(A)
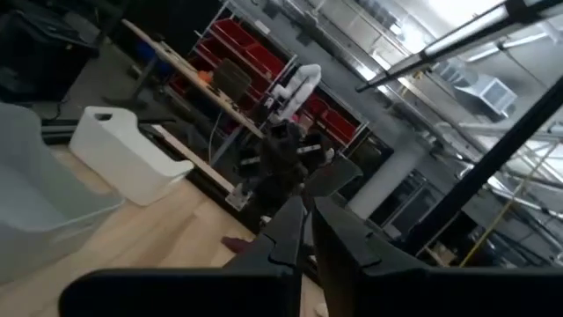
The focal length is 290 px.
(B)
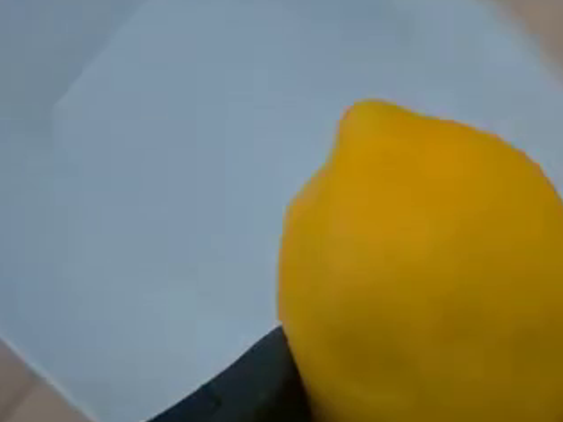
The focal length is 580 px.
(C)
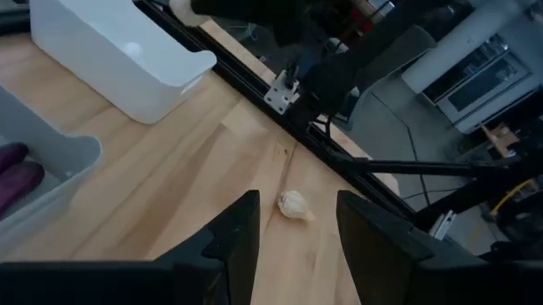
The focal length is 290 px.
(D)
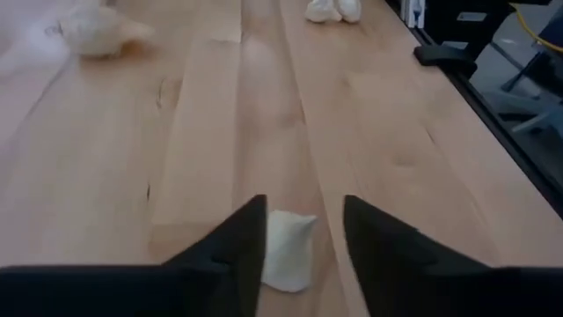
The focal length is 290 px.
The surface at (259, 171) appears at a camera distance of 0.17 metres.
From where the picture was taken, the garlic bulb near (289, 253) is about 0.14 metres away.
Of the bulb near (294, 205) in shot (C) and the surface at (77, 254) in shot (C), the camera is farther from the bulb near (294, 205) in shot (C).
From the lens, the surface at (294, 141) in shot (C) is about 0.58 metres away.
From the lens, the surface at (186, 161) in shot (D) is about 0.17 metres away.
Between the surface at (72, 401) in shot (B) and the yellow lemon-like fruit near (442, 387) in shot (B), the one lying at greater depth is the surface at (72, 401) in shot (B).
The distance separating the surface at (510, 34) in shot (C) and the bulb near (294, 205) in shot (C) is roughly 6.02 metres.
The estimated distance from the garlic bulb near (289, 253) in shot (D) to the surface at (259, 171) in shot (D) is 0.05 metres.
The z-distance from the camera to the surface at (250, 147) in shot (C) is 0.48 metres.
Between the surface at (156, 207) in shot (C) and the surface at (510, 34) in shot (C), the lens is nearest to the surface at (156, 207) in shot (C).
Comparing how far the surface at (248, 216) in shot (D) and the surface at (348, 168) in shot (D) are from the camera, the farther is the surface at (348, 168) in shot (D).
